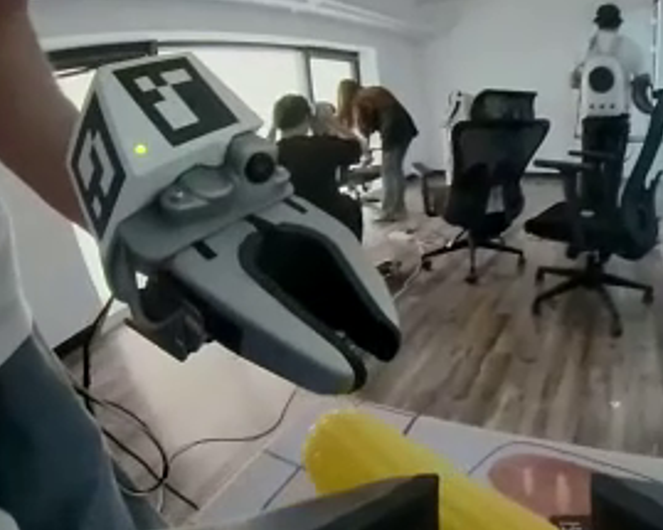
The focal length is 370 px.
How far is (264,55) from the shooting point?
3.281m

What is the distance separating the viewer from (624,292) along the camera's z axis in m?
1.441

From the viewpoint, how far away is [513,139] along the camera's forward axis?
1504 millimetres

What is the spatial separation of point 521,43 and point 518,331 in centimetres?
355.5

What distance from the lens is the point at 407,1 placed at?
12.686 ft

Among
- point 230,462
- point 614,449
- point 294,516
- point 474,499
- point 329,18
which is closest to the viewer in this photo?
point 294,516

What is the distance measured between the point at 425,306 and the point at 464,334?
336 mm

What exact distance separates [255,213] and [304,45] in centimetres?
375.2

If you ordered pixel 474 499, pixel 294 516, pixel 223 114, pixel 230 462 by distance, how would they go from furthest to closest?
pixel 230 462 → pixel 223 114 → pixel 474 499 → pixel 294 516

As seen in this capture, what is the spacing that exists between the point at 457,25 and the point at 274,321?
4.738 metres

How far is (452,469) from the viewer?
0.500ft

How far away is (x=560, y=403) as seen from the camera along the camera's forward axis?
0.990 metres

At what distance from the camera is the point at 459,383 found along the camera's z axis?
1240 mm

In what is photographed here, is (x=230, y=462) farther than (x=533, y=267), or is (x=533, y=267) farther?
(x=533, y=267)

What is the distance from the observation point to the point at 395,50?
13.490 feet

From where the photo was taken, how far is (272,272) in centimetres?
24.0

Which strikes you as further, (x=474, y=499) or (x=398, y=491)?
(x=474, y=499)

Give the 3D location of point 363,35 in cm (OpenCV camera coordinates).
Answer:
(16.4, -238.5, 374.3)

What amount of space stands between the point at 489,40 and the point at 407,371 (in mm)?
3912

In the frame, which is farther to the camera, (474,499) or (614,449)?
(614,449)

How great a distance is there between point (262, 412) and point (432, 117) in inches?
158.45

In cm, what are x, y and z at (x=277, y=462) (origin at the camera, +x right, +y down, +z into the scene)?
(-4.4, 12.8, 24.5)

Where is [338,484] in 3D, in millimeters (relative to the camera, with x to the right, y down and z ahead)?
(-3, 107, 174)
